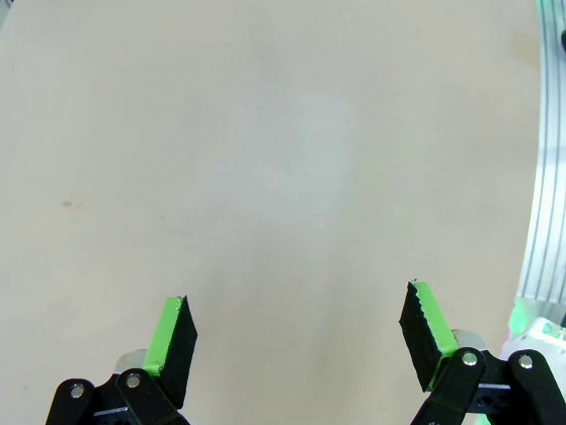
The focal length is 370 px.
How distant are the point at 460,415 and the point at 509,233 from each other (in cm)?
30.1

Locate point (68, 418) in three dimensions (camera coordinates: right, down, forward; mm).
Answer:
(-57, 55, 75)

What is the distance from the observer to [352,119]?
30.8 cm

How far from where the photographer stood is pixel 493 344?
0.31 m

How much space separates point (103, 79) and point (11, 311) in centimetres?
24.7

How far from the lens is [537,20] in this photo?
1.063 ft

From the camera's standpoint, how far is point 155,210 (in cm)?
29.8

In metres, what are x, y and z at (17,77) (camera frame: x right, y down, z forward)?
(-0.277, -0.141, 0.295)

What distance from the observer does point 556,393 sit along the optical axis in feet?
0.23

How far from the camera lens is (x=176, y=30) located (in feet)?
1.00

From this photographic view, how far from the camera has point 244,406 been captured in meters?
0.29

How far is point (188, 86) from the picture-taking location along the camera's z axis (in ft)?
0.99

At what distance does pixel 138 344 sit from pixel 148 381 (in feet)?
0.76

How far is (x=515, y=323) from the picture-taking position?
0.44 metres

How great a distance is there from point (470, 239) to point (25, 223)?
419 millimetres

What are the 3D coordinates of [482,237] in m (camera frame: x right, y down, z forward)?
(0.187, 0.024, 0.310)

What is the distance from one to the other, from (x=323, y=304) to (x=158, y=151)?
191 mm

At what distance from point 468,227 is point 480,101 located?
0.12m
